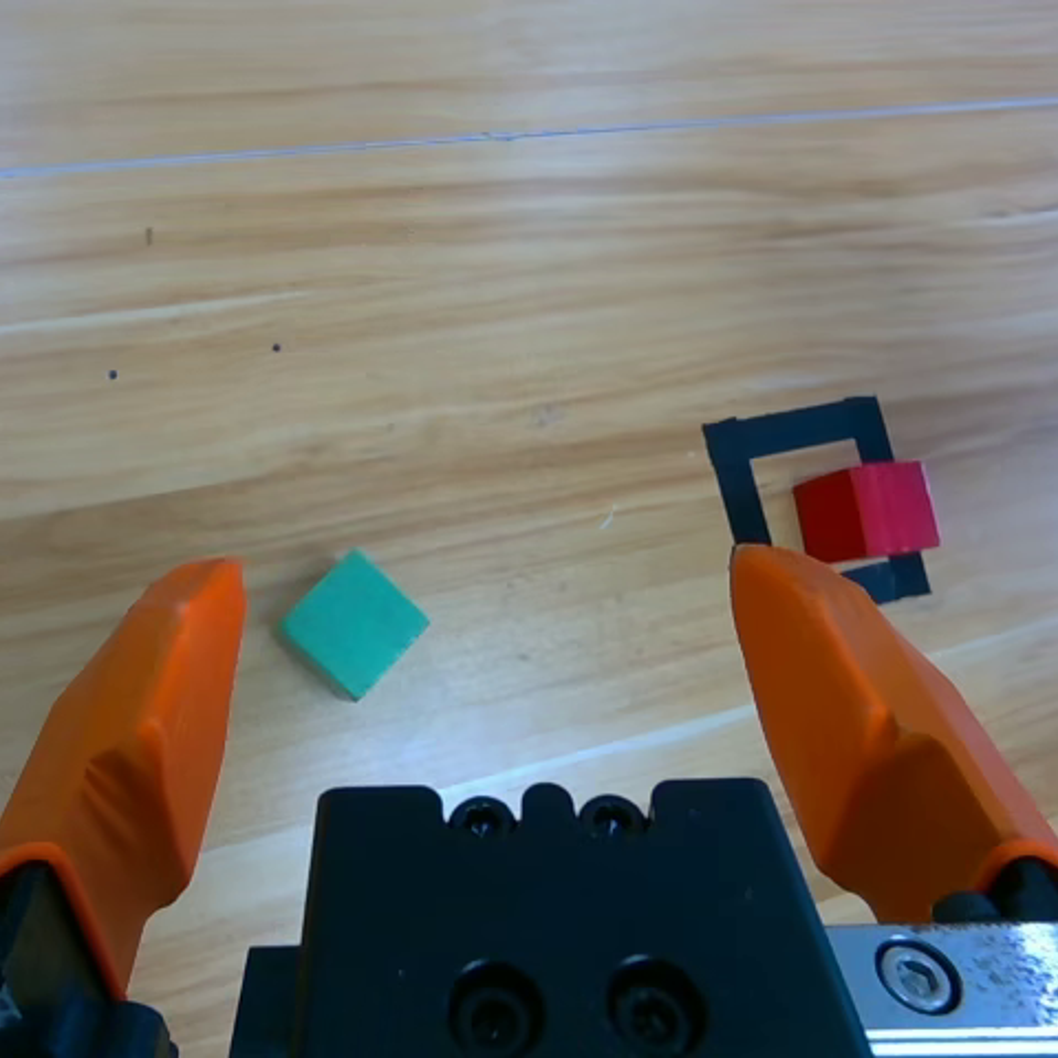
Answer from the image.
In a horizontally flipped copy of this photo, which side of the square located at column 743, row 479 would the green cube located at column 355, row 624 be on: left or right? right
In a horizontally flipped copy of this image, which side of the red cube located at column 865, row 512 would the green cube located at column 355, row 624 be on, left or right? right
